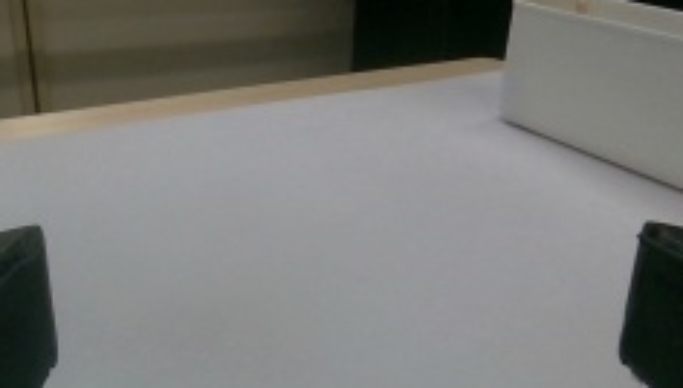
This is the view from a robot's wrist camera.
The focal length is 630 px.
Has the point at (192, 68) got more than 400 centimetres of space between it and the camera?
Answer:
no
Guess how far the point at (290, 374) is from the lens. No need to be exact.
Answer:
about 24 centimetres
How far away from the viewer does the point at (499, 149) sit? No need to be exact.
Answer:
about 47 centimetres
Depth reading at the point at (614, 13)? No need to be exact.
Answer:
about 52 centimetres
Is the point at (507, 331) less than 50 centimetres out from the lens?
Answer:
yes
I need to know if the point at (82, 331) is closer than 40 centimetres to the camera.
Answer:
yes
